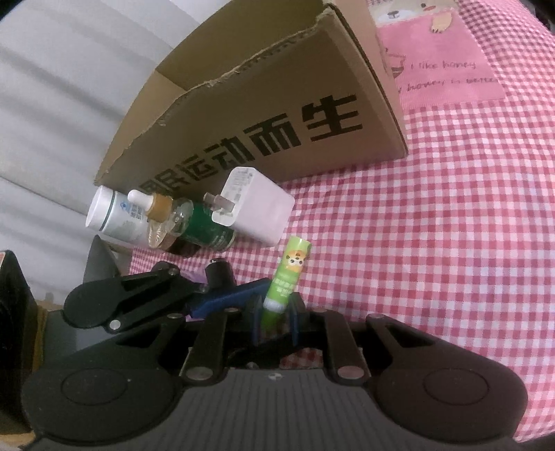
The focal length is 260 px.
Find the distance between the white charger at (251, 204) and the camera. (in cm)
Around 16.2 centimetres.
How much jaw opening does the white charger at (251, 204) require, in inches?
Around 2.0 inches.
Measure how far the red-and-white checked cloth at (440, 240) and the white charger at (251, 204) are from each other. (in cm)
Around 11.4 centimetres.
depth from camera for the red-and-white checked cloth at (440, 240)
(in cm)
Around 11.9 centimetres.
